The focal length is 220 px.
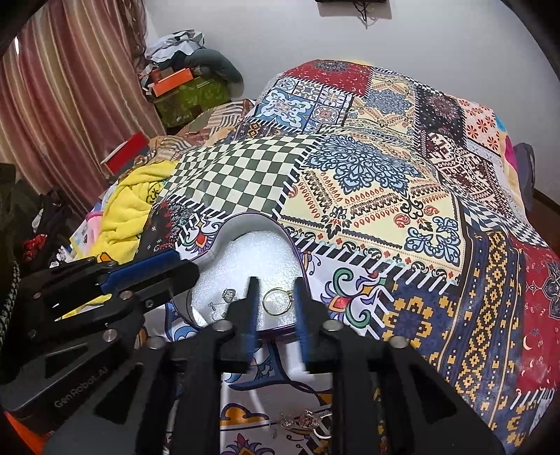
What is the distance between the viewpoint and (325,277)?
164 millimetres

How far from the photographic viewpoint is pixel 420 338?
0.12m

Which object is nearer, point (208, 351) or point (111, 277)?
point (208, 351)

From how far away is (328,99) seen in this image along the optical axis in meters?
0.46

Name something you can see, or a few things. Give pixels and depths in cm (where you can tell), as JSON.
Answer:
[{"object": "curtain", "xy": [70, 88]}, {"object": "gold ring", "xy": [277, 301]}, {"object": "orange box", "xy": [173, 82], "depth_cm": 107.6}]

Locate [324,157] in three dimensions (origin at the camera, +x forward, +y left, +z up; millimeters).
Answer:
(213, -53, 78)

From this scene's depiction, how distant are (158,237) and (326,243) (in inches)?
7.43

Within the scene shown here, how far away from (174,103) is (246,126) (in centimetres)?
122.7

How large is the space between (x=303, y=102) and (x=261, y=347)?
52.7 centimetres

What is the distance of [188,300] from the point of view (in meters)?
0.15

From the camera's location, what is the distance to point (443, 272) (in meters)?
0.12

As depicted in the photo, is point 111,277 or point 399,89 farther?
point 399,89

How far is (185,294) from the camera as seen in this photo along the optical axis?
14.9cm

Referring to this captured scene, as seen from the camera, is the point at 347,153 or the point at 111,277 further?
the point at 347,153

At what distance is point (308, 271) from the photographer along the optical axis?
0.17 metres

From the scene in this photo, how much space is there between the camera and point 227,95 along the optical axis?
1.48m

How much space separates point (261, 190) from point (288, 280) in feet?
0.36

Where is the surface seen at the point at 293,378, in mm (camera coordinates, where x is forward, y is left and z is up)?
(120, -14, -99)
